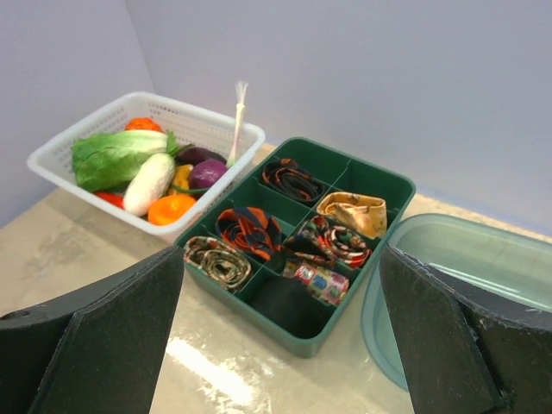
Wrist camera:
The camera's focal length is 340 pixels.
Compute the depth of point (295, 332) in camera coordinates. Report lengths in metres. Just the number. 0.400
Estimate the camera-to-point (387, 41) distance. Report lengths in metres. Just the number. 0.472
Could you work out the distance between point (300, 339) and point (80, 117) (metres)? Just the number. 0.642
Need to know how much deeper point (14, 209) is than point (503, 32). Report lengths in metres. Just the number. 0.240
